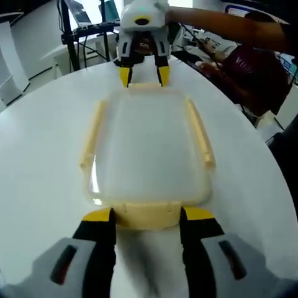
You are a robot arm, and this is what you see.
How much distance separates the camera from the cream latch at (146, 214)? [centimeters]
Looks like 10.6 cm.

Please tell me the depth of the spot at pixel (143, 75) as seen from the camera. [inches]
It's roughly 11.0 in from the lens.

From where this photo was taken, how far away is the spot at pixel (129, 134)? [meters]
Estimated at 0.177 m.

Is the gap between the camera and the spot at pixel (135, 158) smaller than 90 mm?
No.

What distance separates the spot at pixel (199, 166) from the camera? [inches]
It's about 5.9 in away.

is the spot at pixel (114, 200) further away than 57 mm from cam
Yes.

